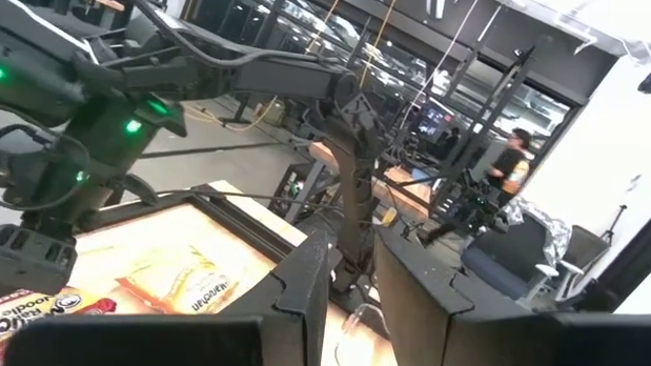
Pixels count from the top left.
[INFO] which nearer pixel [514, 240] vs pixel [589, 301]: pixel [589, 301]
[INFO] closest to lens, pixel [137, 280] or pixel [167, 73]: pixel [167, 73]
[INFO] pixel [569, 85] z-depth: 12.3 feet
